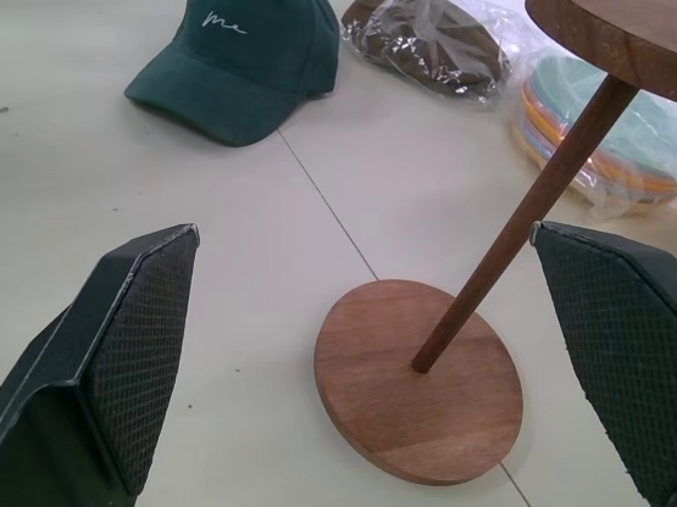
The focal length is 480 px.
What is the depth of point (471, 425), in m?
0.307
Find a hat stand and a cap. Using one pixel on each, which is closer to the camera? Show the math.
Hat stand: pixel (438, 427), depth: about 30.2 cm
Cap: pixel (254, 49), depth: about 48.7 cm
Comparison: 30.2 < 48.7
Answer: hat stand
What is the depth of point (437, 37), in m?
0.615
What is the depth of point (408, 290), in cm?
37.4
